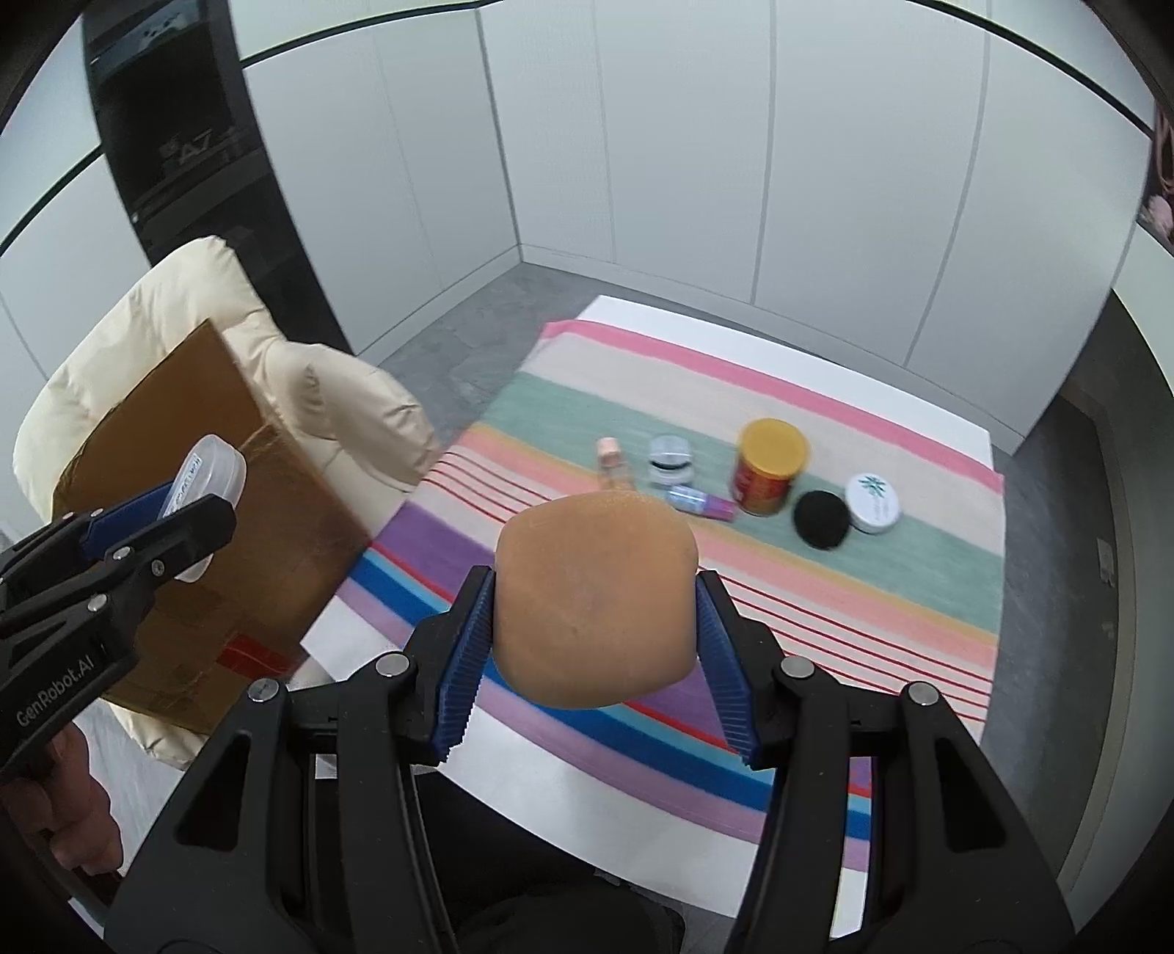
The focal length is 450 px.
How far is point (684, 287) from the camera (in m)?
1.281
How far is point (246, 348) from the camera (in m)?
0.491
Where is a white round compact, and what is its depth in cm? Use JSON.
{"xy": [872, 503], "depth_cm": 33.8}
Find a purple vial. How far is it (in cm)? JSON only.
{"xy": [701, 503], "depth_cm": 35.7}
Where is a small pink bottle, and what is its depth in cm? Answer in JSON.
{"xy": [613, 459], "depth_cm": 39.6}
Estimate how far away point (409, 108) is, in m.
0.910
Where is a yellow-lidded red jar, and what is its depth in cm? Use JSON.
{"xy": [767, 474], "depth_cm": 31.9}
